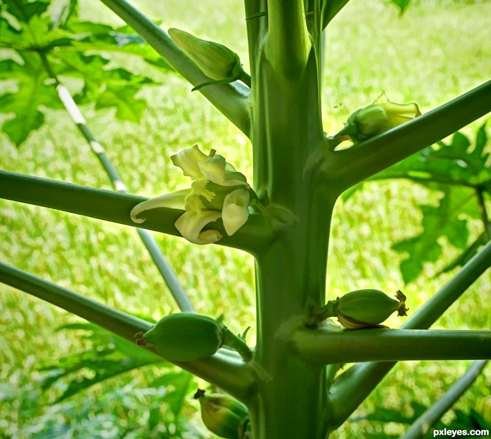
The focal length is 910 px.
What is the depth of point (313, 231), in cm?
64.8
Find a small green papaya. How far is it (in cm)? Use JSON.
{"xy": [185, 337], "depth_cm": 63.4}
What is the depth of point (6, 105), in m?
1.021
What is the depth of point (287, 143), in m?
0.643
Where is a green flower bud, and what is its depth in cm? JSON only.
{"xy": [376, 118], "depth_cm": 65.2}
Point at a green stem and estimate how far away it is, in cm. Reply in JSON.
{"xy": [119, 188], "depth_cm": 90.6}
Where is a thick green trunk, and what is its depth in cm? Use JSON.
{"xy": [289, 251], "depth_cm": 64.3}
